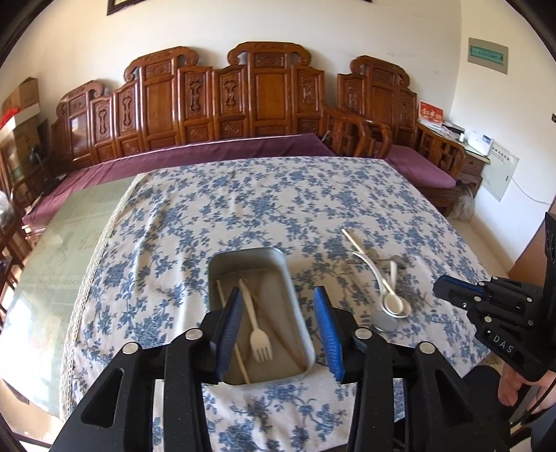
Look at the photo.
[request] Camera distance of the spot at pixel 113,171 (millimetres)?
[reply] Close to 979 mm.
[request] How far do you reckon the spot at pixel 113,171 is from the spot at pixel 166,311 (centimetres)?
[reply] Close to 111.7 cm.
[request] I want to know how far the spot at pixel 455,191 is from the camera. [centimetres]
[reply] The spot at pixel 455,191 sits about 105.2 cm away.
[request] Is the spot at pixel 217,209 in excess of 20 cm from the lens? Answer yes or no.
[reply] yes
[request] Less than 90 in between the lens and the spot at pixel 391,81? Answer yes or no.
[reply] yes
